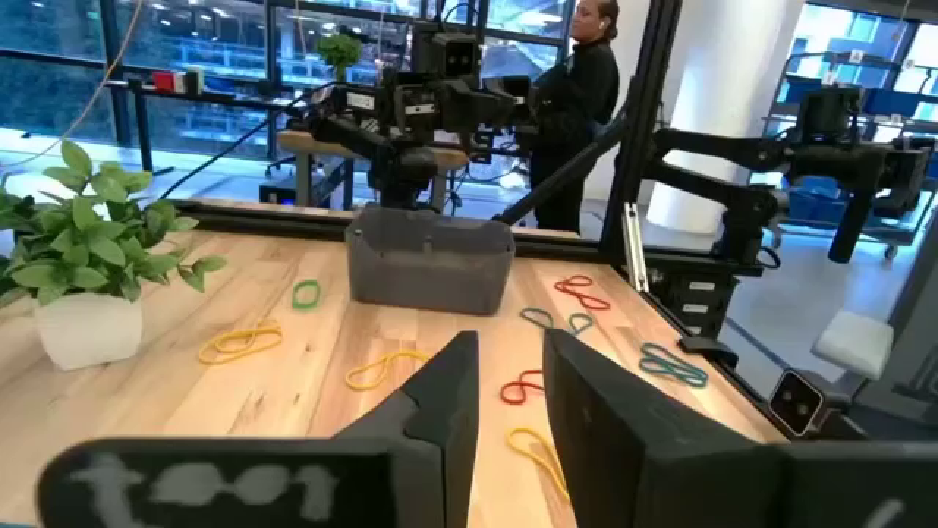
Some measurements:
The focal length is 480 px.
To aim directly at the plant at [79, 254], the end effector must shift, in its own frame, down.
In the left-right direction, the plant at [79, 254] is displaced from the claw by 28 cm left.
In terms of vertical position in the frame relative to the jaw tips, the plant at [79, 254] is further up.
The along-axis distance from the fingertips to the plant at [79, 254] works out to 21 cm.
